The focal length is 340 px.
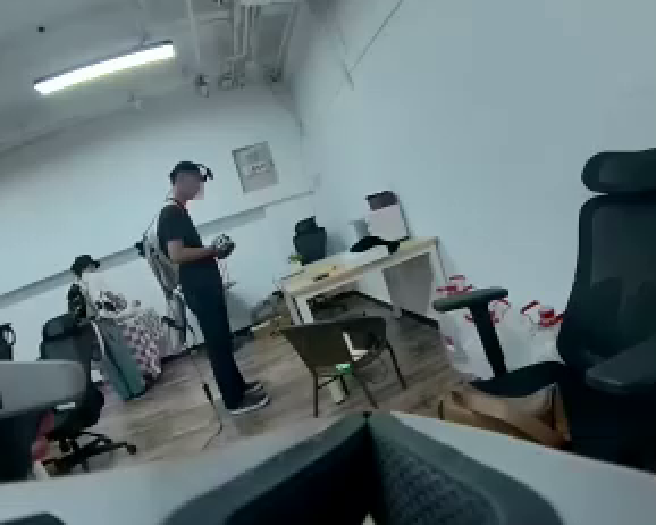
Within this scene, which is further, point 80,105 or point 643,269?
point 80,105

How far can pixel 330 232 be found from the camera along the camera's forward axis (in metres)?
4.274

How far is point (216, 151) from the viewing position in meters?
4.038

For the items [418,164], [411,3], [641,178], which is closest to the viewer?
[641,178]

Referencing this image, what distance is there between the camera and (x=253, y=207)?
165.64 inches

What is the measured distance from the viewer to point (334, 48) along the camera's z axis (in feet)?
8.345

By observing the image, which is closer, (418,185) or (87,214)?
(418,185)

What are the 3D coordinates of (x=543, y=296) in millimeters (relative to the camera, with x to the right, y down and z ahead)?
(978, 166, 1376)

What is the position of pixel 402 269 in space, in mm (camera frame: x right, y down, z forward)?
(622, 59, 2796)

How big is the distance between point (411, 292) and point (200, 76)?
3.026 meters

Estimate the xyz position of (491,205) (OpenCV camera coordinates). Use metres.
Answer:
(0.789, -0.274, 1.524)

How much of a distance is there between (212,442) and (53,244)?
10.641ft

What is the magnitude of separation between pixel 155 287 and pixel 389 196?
10.055ft

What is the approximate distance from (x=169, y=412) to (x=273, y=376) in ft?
3.106

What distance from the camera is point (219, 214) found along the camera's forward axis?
411.8 cm

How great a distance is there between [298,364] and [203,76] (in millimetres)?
3046

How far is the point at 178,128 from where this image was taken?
387.1cm

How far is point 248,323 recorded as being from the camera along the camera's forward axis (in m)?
4.257

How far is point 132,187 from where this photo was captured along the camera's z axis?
3.801 m

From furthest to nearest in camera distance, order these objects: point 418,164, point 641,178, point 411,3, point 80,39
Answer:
point 80,39 > point 418,164 > point 411,3 > point 641,178

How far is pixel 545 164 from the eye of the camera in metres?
1.141

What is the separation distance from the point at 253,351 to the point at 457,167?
9.204 ft
